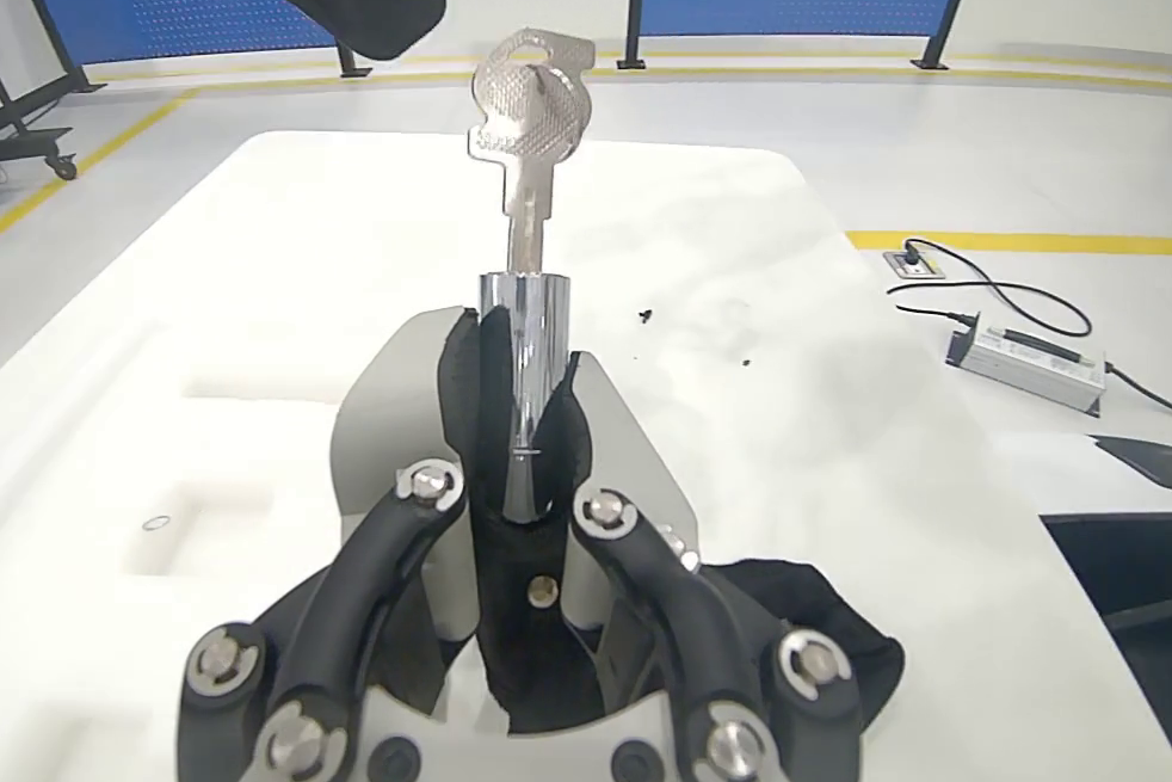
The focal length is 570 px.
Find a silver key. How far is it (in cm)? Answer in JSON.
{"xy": [535, 103], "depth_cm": 11.8}
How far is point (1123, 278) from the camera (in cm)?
141.8
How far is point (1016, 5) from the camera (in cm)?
253.6
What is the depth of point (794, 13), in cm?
258.9
